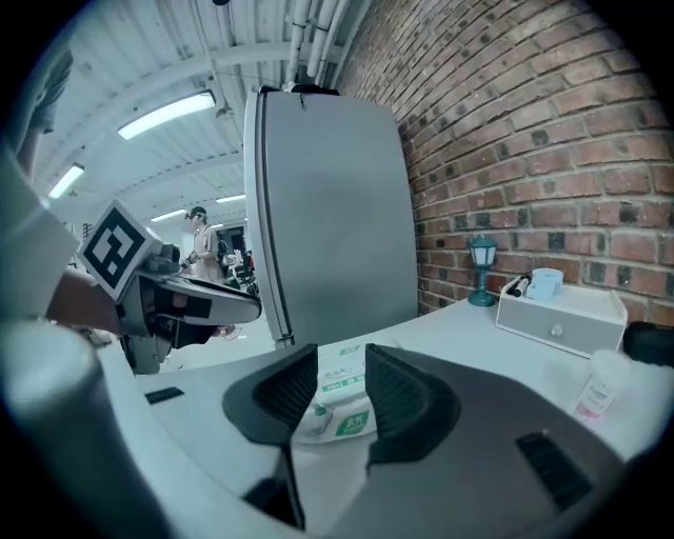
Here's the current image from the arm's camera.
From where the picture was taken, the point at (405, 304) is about 22.7 inches away.
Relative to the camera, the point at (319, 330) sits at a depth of 19.0 inches.
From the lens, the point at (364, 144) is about 18.3 inches away.
